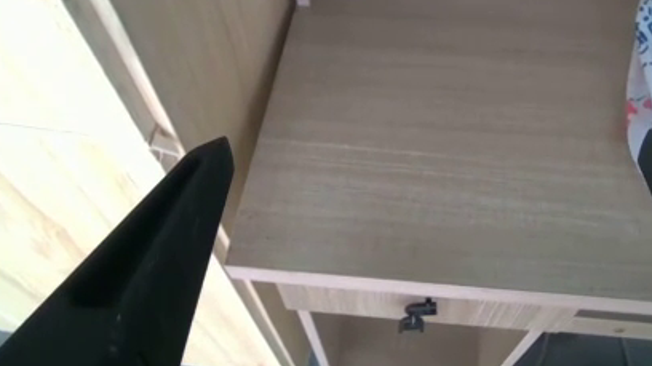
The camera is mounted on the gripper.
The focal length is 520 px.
how far between pixel [544, 151] and pixel [510, 347]
A. 61.5 cm
B. 217.4 cm
C. 115.7 cm
D. 32.8 cm
D
For this image, determine the depth of pixel [264, 50].
A. 115.3 cm
B. 55.2 cm
B
Seen from the camera, which is farther off, pixel [302, 72] or pixel [325, 210]?
A. pixel [325, 210]
B. pixel [302, 72]
B
i need the depth for pixel [496, 264]
A. 120.3 cm
B. 42.3 cm
C. 71.3 cm
B
Taking pixel [544, 151] as the closer one, how much farther is pixel [510, 347]?
A. 20.9 cm
B. 13.8 cm
A
What depth does the camera see pixel [502, 64] at?
A. 54.3 cm
B. 115.3 cm
C. 79.1 cm
A
